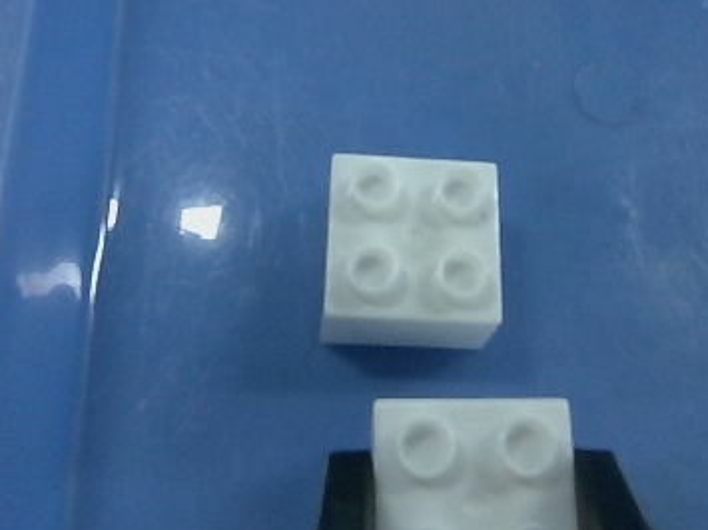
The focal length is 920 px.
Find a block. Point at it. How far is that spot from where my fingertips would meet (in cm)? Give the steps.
Where the fingertips would meet: at (472, 515), depth ~ 16.0 cm
Block: at (413, 224), depth ~ 16.9 cm
Forward = object depth - fingertip depth = 16.9 - 16.0 = 0.9 cm
Right of the fingertips ~ -1.0 cm
Down from the fingertips ~ -5.0 cm
Total distance = sqrt(forward**2 + right**2 + down**2) = sqrt(0.9**2 + (-1.0)**2 + (-5.0)**2) = 5.2 cm
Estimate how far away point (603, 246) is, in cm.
19.4
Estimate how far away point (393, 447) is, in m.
0.14
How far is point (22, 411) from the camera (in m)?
0.16
